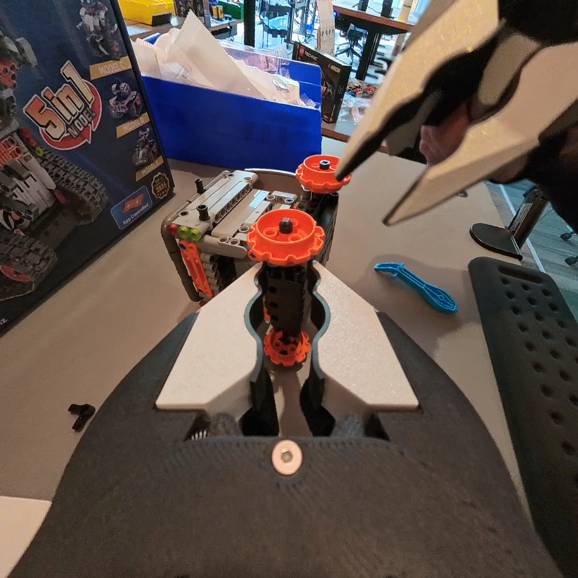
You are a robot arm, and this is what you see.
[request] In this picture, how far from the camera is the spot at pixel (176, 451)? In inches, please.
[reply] 2 inches.
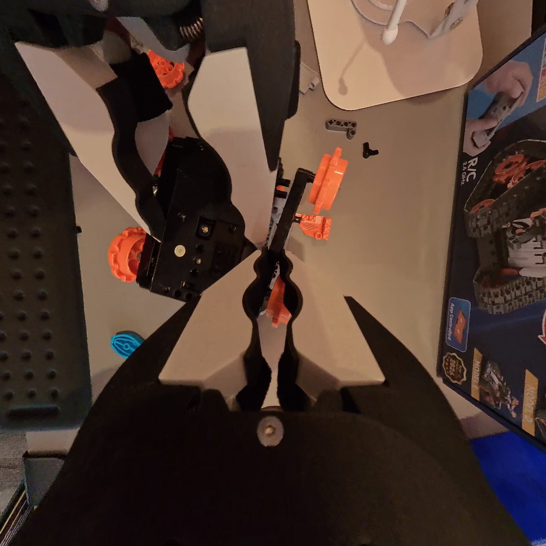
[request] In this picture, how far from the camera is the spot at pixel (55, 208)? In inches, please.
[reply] 9 inches.
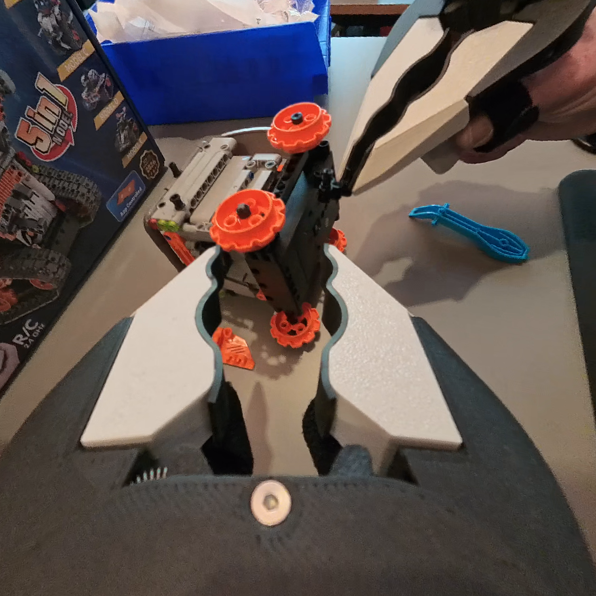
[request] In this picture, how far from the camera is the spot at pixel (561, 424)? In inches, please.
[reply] 9 inches.
